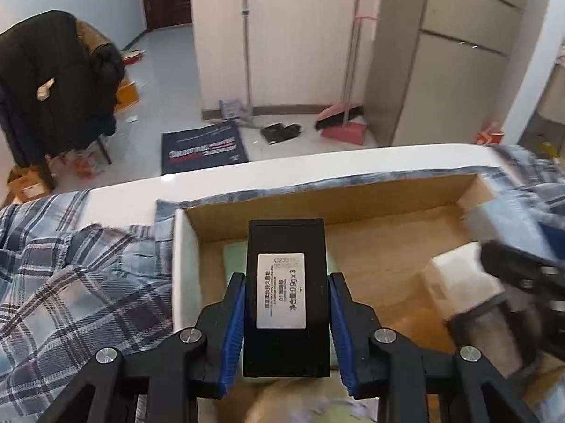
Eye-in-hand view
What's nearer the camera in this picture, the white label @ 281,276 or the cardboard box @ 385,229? the white label
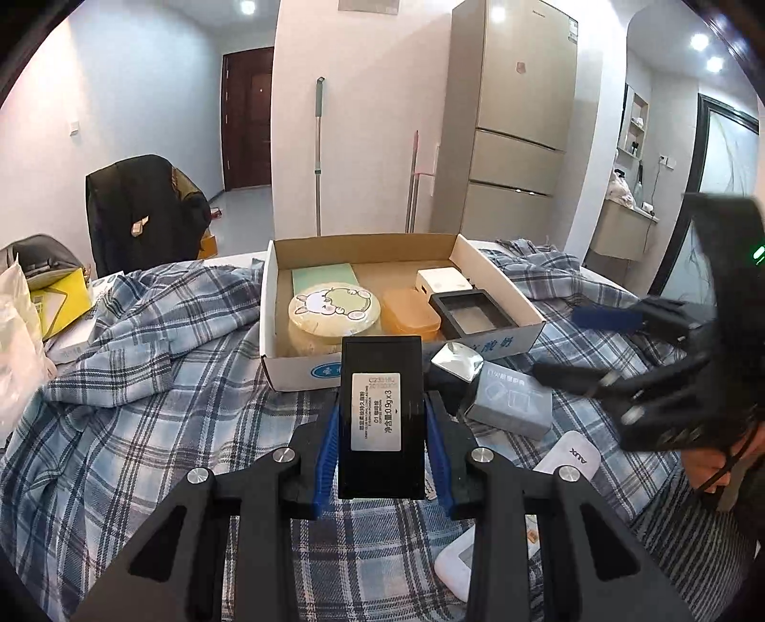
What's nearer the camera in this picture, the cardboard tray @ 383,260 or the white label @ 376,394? the white label
